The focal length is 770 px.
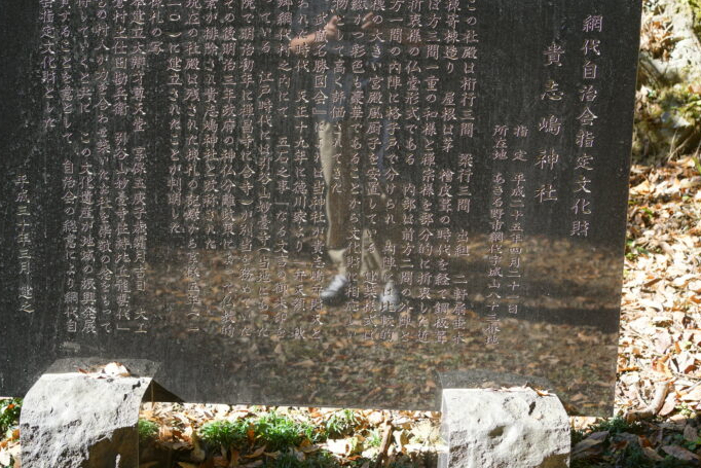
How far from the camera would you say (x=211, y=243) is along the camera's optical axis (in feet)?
11.7

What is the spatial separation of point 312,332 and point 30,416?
1.33m

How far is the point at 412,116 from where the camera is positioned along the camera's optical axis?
11.3ft

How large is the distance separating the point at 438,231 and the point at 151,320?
1.41 meters

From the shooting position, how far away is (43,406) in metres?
3.37

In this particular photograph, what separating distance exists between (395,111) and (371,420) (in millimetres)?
2015

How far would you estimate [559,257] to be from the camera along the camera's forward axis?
3530 millimetres

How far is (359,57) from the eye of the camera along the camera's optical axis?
3.41m

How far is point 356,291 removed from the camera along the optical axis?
359 cm

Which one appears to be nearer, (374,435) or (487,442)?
(487,442)

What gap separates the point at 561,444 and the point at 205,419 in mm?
2139

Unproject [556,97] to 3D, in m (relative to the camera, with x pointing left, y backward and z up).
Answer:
(-0.89, -3.41, 0.60)

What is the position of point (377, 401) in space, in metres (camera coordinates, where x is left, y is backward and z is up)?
(-0.13, -3.69, -0.79)

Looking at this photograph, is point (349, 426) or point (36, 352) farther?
point (349, 426)

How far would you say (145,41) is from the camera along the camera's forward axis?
3.40 meters

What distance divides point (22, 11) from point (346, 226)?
70.1 inches

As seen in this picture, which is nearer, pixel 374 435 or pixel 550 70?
pixel 550 70

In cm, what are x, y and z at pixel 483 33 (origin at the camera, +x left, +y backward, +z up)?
(-58, -339, 88)

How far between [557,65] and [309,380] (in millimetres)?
1818

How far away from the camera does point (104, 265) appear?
3564mm

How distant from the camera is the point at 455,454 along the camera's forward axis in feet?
11.1
